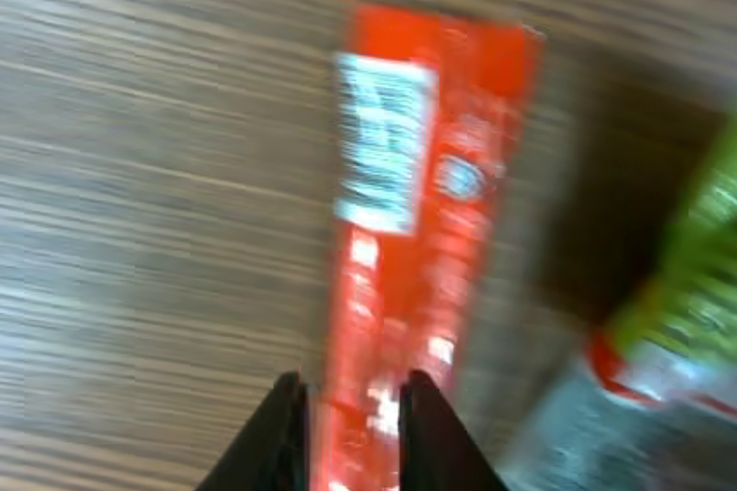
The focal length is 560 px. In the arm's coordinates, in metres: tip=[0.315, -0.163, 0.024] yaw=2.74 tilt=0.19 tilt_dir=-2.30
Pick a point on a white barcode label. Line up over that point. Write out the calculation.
White barcode label: at (383, 142)
Going straight down, the gripper lands at: (346, 338)
Error right in the picture ≈ 0.007 m
Error up in the picture ≈ 0.041 m
Picture right, in the arm's axes = (cos(yaw), sin(yaw)) = (cos(2.74), sin(2.74)) = (-0.920, 0.391)
Picture up, in the arm's axes = (-sin(yaw), cos(yaw)) = (-0.391, -0.920)
Move = error right × picture right + error up × picture up = 0.007 × (-0.920, 0.391) + 0.041 × (-0.391, -0.920) = (-0.022, -0.035) m
New position = tip + move = (0.315, -0.163) + (-0.022, -0.035) = (0.293, -0.198) m
Distance to move = √((-0.022)² + (-0.035)²) = 0.041 m
Lined up already (within 0.02 m)? 0.041 ≥ 0.02, so no
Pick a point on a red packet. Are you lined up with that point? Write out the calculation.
Red packet: at (419, 220)
Going straight down, the gripper lands at: (346, 338)
Error right in the picture ≈ 0.014 m
Error up in the picture ≈ 0.026 m
Picture right, in the arm's axes = (cos(yaw), sin(yaw)) = (cos(2.74), sin(2.74)) = (-0.920, 0.391)
Picture up, in the arm's axes = (-sin(yaw), cos(yaw)) = (-0.391, -0.920)
Move = error right × picture right + error up × picture up = 0.014 × (-0.920, 0.391) + 0.026 × (-0.391, -0.920) = (-0.023, -0.018) m
New position = tip + move = (0.315, -0.163) + (-0.023, -0.018) = (0.292, -0.181) m
Distance to move = √((-0.023)² + (-0.018)²) = 0.029 m
Lined up (within 0.02 m)? 0.029 ≥ 0.02, so no
